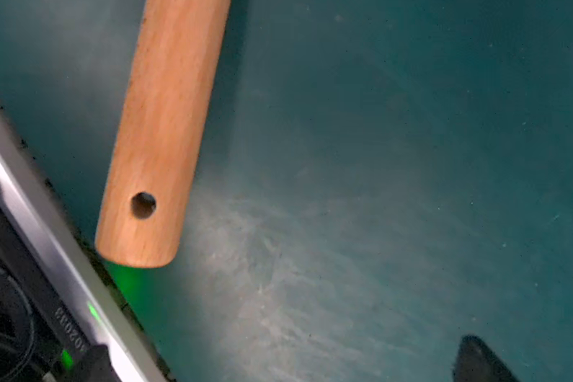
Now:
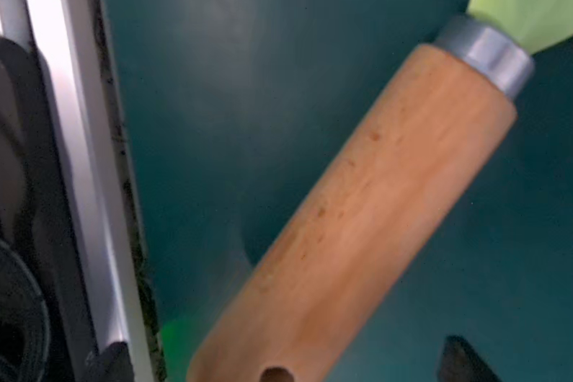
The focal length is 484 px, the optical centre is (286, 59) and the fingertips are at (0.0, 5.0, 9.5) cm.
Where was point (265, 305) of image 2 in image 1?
[119, 162]
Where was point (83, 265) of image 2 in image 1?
[34, 256]
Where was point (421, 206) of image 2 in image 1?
[184, 45]
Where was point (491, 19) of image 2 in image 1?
out of view
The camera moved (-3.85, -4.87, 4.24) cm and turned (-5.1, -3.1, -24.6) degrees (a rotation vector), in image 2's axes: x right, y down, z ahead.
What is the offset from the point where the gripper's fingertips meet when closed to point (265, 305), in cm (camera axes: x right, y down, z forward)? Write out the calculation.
In image 1: (119, 162)
Lens distortion: small
Corrected for the turn = (119, 162) rotated by (5.1, 3.1, 24.6) degrees = (130, 47)
Shift in y = 47 - 305 = -258 px
Pixels from centre = 47 - 59 = -12 px
Depth = (focal length * move down - pixels from centre * move ahead) / shift = (484 * (-4.87) - (-12) * 4.24) / (-258) = (-2357.08 - (-50.88)) / (-258) = -2306.2 / (-258) = 8.9 cm
Right of the camera: about -0.4 cm
Down from the camera: about 4.2 cm
From the fingertips = (right, down, depth) - fingertips = (-0.4, 4.2, 8.9) - (0.0, 5.0, 9.5) = (-0.4, -0.8, -0.6) cm
Is that point where the fingertips would close? yes
